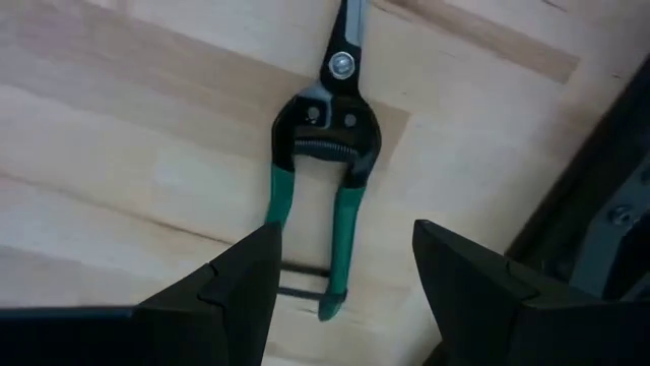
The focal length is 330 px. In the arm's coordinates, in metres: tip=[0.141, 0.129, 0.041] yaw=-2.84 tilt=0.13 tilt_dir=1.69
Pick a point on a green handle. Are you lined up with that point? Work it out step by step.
Green handle: at (348, 196)
Going straight down, the gripper lands at: (349, 174)
Error right in the image ≈ 0.000 m
Error up in the image ≈ -0.010 m
Image right, in the arm's axes = (cos(yaw), sin(yaw)) = (cos(-2.84), sin(-2.84)) = (-0.955, -0.297)
Image up, in the arm's axes = (-sin(yaw), cos(yaw)) = (0.297, -0.955)
Move = error right * image right + error up * image up = 0.000 * (-0.955, -0.297) + (-0.010) * (0.297, -0.955) = (-0.003, 0.010) m
Goal = tip + move = (0.141, 0.129) + (-0.003, 0.010) = (0.138, 0.139) m
Length of the move = sqrt((-0.003)^2 + 0.010^2) = 0.010 m
Lined up (within 0.02 m)? 0.010 < 0.02, so yes
